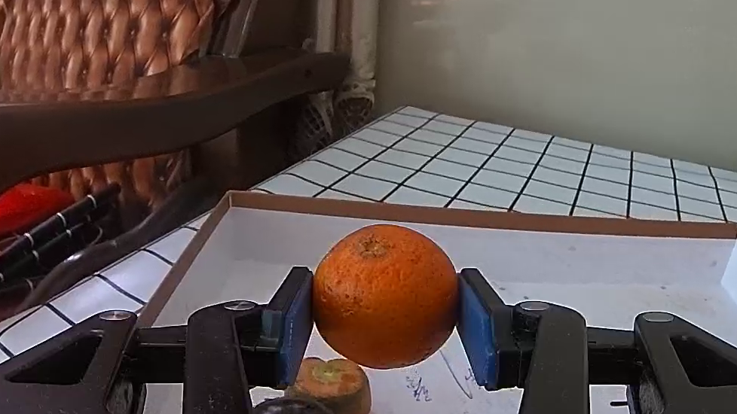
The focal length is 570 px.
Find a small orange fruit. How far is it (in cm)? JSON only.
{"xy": [384, 290], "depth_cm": 13.0}
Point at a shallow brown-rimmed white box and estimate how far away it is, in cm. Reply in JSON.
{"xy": [614, 269], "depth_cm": 32.1}
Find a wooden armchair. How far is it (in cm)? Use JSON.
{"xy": [133, 41], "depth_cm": 60.8}
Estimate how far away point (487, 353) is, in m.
0.10
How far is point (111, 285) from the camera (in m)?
0.29
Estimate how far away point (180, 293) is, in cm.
24.2
